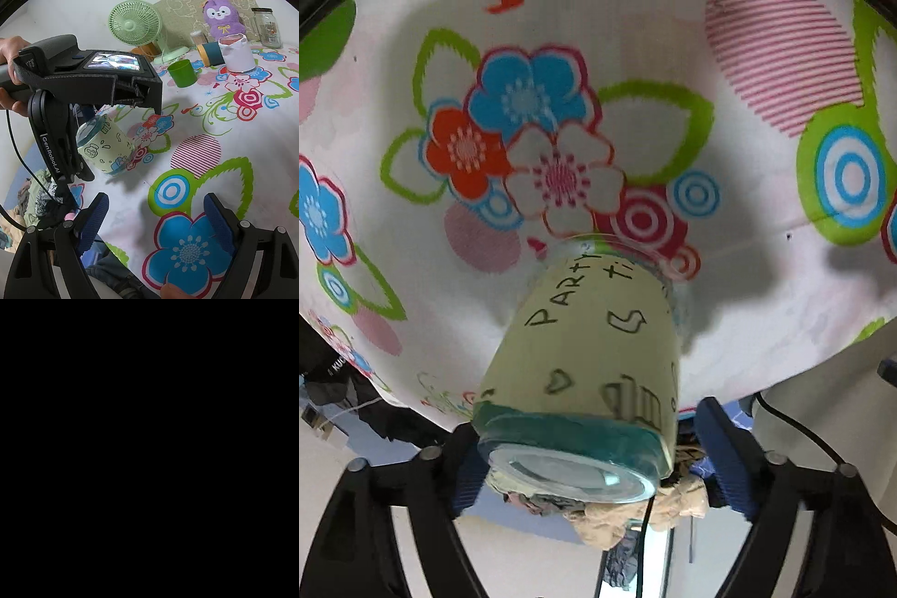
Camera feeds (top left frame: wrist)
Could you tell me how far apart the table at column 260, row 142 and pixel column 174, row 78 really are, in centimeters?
roughly 21.6 cm
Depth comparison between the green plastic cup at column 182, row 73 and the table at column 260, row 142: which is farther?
the green plastic cup
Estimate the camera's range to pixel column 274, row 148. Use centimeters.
roughly 10.2 cm
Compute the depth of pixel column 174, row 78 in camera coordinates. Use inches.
roughly 10.5 in
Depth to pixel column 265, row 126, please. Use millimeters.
roughly 121 mm
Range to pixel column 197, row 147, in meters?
roughly 0.159 m
